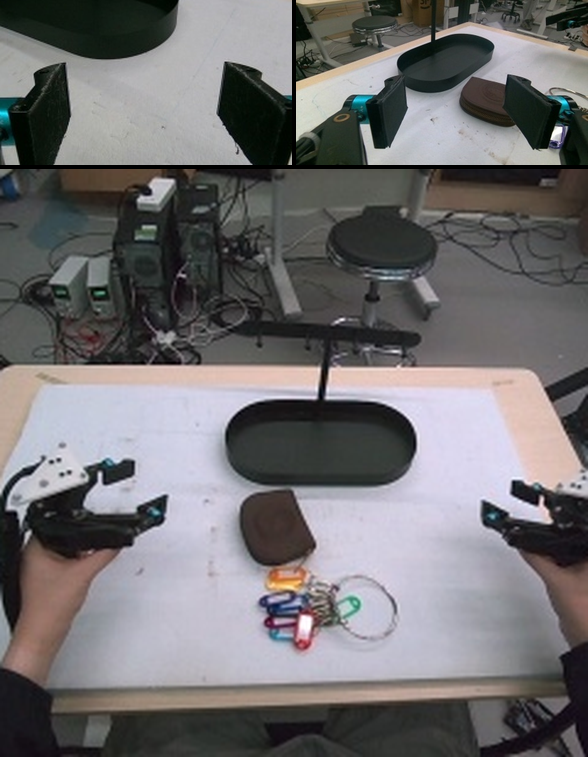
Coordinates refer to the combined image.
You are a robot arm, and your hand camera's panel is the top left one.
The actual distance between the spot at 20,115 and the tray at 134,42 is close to 19.1 centimeters.
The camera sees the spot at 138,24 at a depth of 30.5 centimeters.
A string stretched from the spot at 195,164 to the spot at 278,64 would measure 14.0 centimeters.
